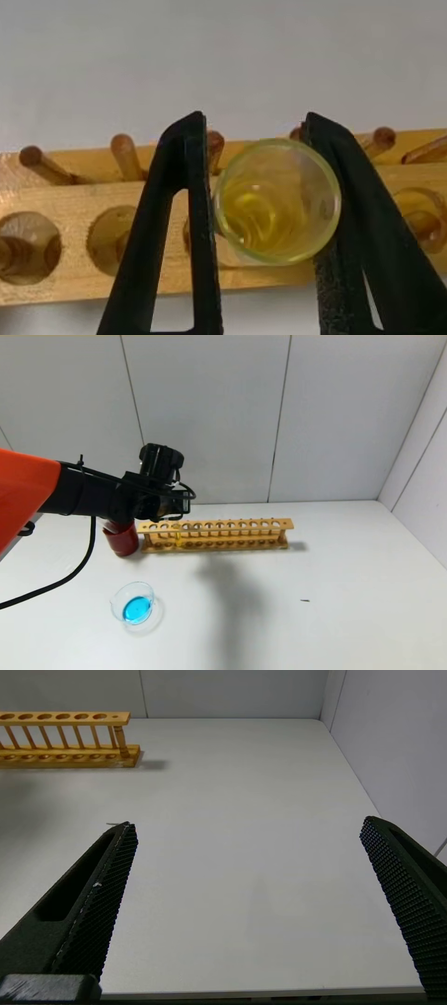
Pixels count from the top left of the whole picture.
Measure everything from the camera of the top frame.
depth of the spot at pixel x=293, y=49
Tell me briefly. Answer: Roughly 30.4 cm.
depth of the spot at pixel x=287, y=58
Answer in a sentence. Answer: It's 30.2 cm away.
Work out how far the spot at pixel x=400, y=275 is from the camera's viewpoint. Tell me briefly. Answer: Maybe 9.1 cm.
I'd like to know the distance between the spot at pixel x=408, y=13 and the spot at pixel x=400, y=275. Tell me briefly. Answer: Close to 24.7 cm.
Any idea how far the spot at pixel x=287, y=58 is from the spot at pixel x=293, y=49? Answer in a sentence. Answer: It comes to 0.5 cm.
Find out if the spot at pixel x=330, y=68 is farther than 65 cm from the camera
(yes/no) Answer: no
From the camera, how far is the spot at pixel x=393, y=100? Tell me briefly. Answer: 30.1 cm or so.
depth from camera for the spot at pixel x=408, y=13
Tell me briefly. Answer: Somewhere near 31.1 cm.
